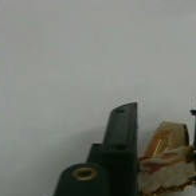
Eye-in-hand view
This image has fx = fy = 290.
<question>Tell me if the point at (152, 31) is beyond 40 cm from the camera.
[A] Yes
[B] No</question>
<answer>B</answer>
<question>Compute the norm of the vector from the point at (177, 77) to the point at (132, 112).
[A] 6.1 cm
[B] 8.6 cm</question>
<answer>A</answer>
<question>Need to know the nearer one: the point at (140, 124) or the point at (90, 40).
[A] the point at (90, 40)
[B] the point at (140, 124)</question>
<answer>B</answer>
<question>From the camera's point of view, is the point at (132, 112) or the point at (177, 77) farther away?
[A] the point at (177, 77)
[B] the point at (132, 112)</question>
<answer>A</answer>
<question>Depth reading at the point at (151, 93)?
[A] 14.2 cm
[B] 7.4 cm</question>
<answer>A</answer>
